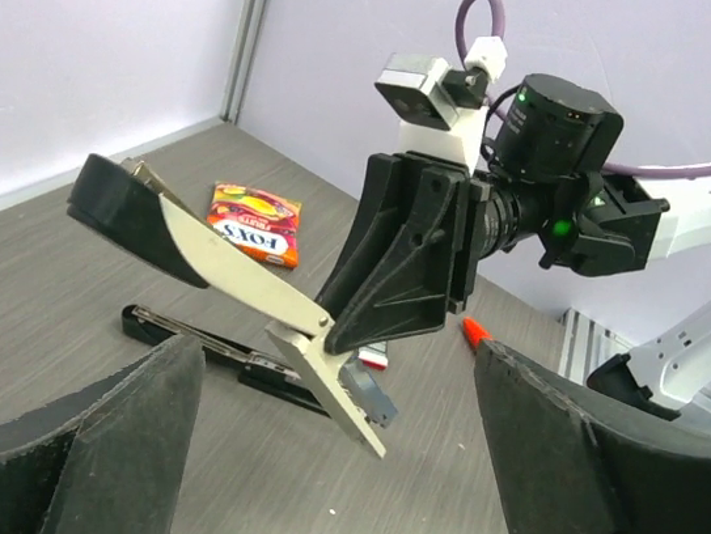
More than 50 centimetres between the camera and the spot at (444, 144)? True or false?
false
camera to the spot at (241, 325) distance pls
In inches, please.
About 23.9 inches.
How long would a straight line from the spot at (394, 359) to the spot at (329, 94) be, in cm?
Approximately 49.3 centimetres.
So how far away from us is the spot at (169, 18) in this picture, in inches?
About 28.8 inches.
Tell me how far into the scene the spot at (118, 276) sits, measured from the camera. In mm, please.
It's about 594 millimetres away.
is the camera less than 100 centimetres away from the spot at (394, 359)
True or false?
true
